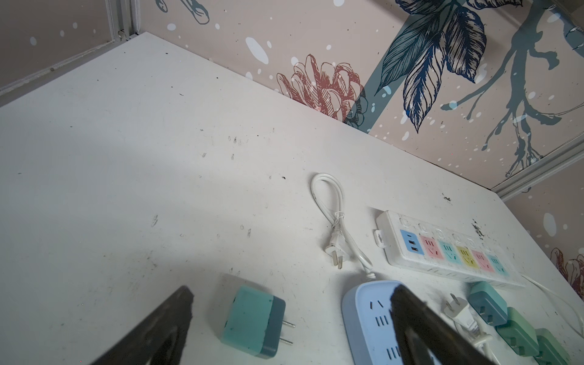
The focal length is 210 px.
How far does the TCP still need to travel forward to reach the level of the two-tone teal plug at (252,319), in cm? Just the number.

4.2

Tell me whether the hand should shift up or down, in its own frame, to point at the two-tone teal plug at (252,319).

down

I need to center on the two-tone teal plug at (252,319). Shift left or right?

left

